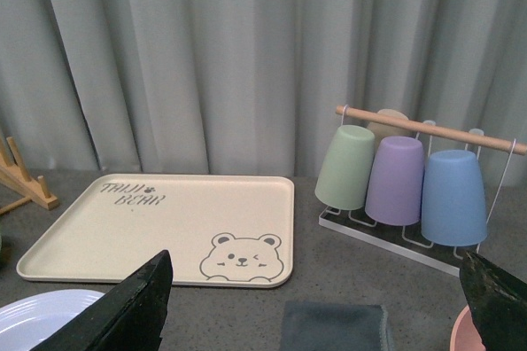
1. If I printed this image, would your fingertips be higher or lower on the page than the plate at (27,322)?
The fingertips are higher in the image.
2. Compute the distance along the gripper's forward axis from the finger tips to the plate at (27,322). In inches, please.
It's 7.0in.
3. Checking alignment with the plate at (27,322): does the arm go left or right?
It's left for the plate at (27,322).
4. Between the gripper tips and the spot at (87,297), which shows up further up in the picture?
In the picture, the gripper tips appear further up.
